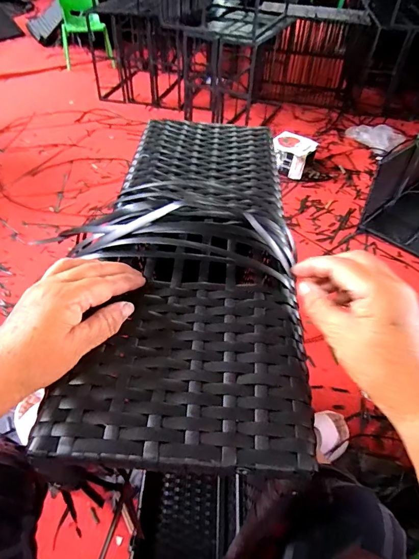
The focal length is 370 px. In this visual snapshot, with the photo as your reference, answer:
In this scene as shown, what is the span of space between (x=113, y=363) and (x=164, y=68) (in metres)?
2.758

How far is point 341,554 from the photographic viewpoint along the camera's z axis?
0.425m

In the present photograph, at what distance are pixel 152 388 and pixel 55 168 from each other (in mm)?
1705

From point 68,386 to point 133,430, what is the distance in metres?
0.059

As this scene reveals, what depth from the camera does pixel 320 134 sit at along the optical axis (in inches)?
82.79

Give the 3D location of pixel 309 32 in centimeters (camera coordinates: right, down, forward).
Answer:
(59.9, -147.6, 222.8)

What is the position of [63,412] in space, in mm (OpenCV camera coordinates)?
(-98, 90, 251)

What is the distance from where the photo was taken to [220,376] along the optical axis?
27.6 cm

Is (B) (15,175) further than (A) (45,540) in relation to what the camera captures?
Yes

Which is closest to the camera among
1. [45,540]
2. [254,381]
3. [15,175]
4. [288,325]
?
[254,381]

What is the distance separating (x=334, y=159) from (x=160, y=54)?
1.478 meters

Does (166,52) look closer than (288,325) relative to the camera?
No

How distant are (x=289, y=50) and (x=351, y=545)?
8.375 ft

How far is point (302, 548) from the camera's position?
1.523 ft

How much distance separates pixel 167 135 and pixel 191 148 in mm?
41

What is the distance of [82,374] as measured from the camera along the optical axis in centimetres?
27.2

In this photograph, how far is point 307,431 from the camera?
0.253 metres

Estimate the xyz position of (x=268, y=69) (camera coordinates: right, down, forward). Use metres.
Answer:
(0.374, -1.322, 2.349)

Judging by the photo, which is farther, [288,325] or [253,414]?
[288,325]

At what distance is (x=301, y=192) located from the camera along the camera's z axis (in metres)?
1.659

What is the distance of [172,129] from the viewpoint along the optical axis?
53.9 cm

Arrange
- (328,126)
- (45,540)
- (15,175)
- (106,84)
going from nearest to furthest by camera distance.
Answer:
1. (45,540)
2. (15,175)
3. (328,126)
4. (106,84)

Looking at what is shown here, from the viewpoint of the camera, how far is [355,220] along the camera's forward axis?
1520 millimetres
